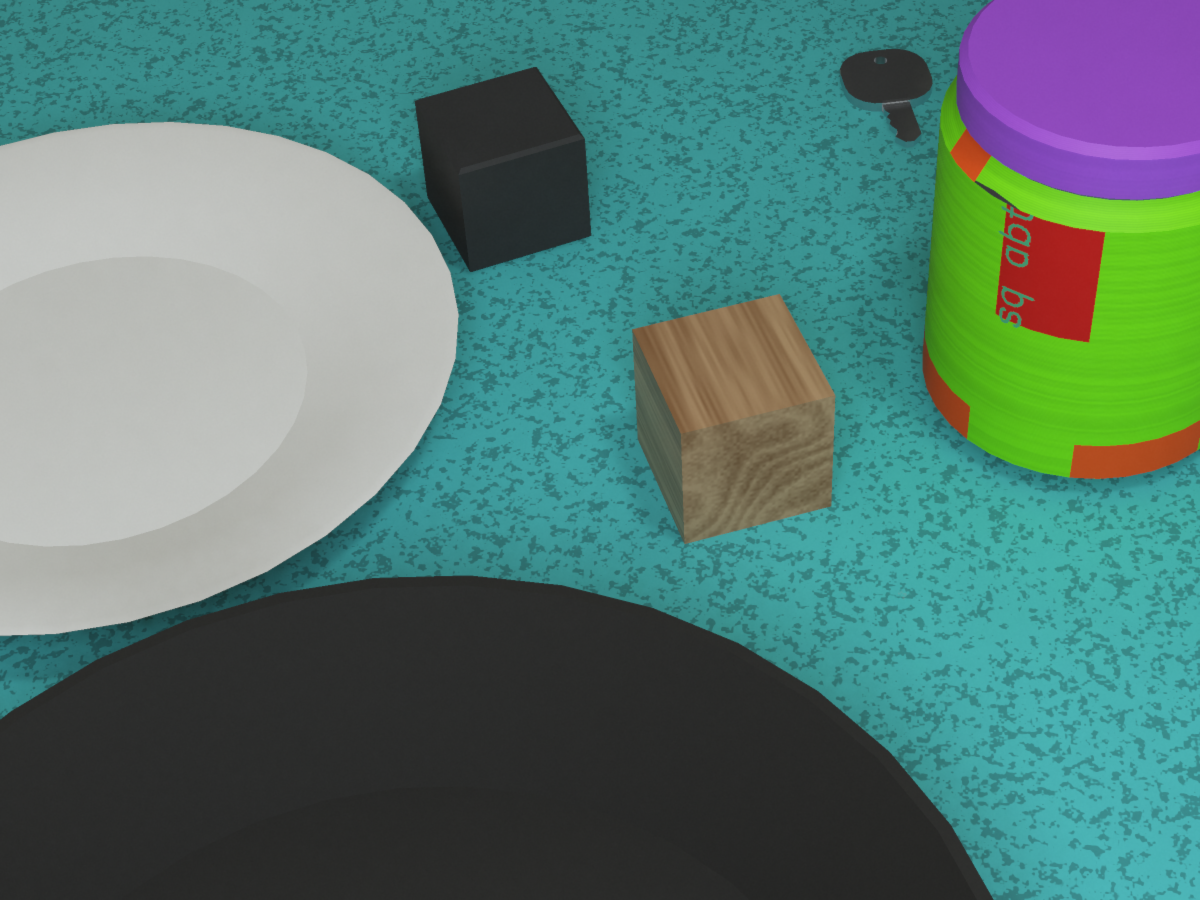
Question: What is the distance between the camera and the spot at <524, 338> (mm)? Number only.
Answer: 609

Question: please estimate depth for the key at pixel <889, 88>
Measure in mm. Number only.
Answer: 675

Question: Which is the far one, the spot at <261, 704> or the spot at <663, 61>?
Answer: spot at <663, 61>

Question: I'd like the distance from the camera to the block at pixel <734, 417>. Measure in mm. Number only.
Answer: 528

Question: How far is the spot at <892, 688> from where the picture was taken (mm)? Number only.
Answer: 518

Question: Depth comparison between the spot at <162, 230> and the spot at <821, 750>: which is farther?
Answer: spot at <162, 230>

Question: Any idea how far the block at pixel <734, 417> is from the spot at <821, 750> (mm)? Number only.
Answer: 99

